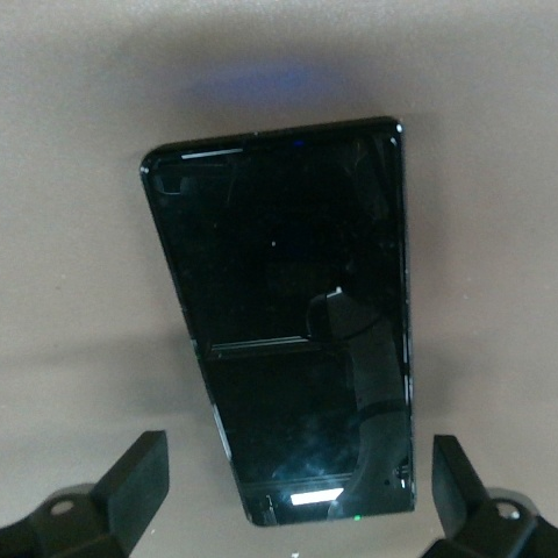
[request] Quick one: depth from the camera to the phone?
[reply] approx. 125 mm
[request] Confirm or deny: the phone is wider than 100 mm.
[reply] no
